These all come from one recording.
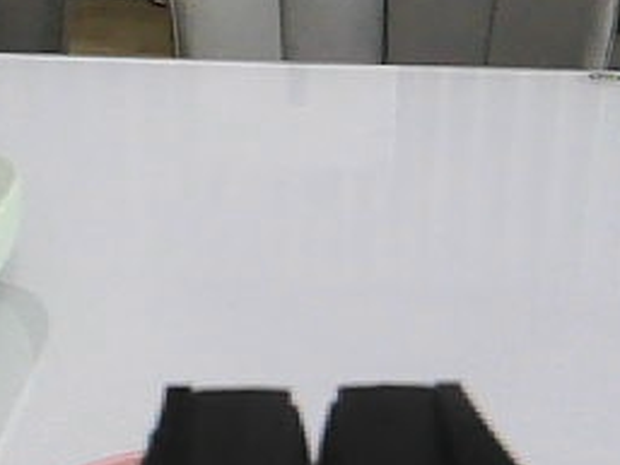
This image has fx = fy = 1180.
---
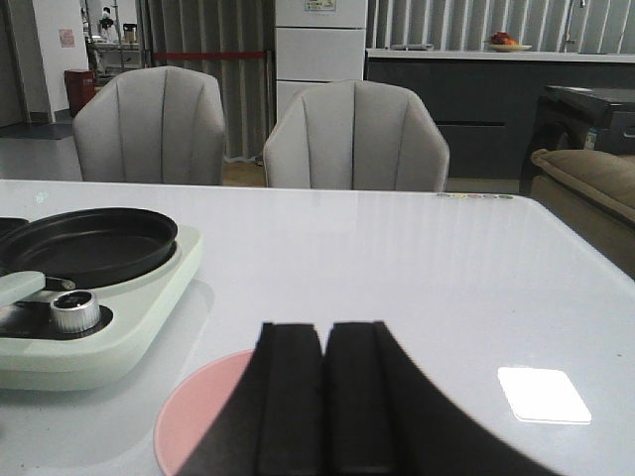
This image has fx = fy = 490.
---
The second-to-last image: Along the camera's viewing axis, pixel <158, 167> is 72 cm out.
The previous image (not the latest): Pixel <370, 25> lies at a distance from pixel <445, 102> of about 53 cm.
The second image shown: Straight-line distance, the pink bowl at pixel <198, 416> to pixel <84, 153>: 145 cm.
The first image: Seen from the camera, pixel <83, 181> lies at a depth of 70 cm.
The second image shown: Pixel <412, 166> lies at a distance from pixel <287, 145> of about 34 cm.
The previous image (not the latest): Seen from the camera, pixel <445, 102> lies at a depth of 86 cm.
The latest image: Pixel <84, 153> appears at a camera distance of 157 cm.
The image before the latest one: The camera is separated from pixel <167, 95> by 85 cm.
